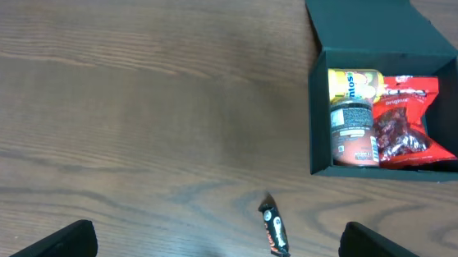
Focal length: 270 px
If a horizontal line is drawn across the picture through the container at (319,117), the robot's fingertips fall below it.
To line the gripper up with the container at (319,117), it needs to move 16 centimetres to the right.
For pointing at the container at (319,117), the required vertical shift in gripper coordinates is down.
